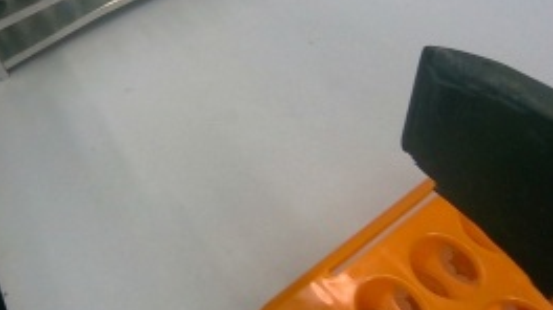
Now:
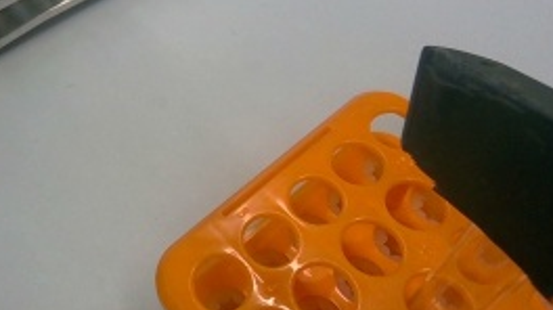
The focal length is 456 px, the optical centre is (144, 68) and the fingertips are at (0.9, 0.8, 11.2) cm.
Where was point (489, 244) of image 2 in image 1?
out of view
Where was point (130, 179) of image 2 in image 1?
[198, 201]
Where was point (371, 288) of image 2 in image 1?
out of view
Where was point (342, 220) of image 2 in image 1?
[482, 294]
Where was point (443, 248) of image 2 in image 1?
out of view
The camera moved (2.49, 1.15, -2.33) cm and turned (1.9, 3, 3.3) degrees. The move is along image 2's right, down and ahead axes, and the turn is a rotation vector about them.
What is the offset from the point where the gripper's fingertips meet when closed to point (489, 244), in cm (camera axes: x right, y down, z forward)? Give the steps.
Same point in image 1: out of view, so can't triangulate
Depth ≈ 14.0 cm
Right of the camera = (x − centre x) × depth / focal length = (489 − 144) × 14.0 / 456 = 10.6 cm
Down from the camera = (y − centre y) × depth / focal length = (244 − 68) × 14.0 / 456 = 5.4 cm
From the fingertips = (right, down, depth) − fingertips = (10.6, 5.4, 14.0) − (0.9, 0.8, 11.2) = (9.7, 4.6, 2.8) cm
Between the fingers? no
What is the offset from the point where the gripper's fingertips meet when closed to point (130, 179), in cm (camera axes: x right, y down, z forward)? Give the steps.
Same point in image 1: (198, 201)
Lens distortion: small
With the camera's turn undone = (198, 201) rotated by (-1.9, -3, -3.3) degrees = (182, 214)
Disparity in x = 182 − 130 = 52 px
Pixels from centre = 182 − 144 = 38 px
Depth = (focal length × move right − pixels from centre × move ahead) / disparity = (456 × 2.49 − 38 × (-2.33)) / 52 = (1135.44 − (-88.54)) / 52 = 1223.98 / 52 = 23.5 cm
Right of the camera = (x − centre x) × depth / focal length = (130 − 144) × 23.5 / 456 = -0.7 cm
Down from the camera = (y − centre y) × depth / focal length = (179 − 68) × 23.5 / 456 = 5.7 cm
From the fingertips = (right, down, depth) − fingertips = (-0.7, 5.7, 23.5) − (0.9, 0.8, 11.2) = (-1.6, 4.9, 12.3) cm
Between the fingers? no
